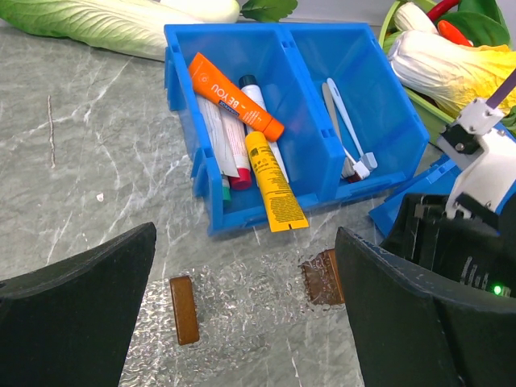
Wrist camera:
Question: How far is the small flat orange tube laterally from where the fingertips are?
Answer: left 2.5 cm

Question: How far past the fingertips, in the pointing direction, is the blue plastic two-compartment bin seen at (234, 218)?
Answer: approx. 12.7 cm

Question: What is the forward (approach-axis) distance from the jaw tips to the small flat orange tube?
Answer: approx. 28.5 cm

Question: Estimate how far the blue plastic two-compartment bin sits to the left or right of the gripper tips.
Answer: left 2.2 cm

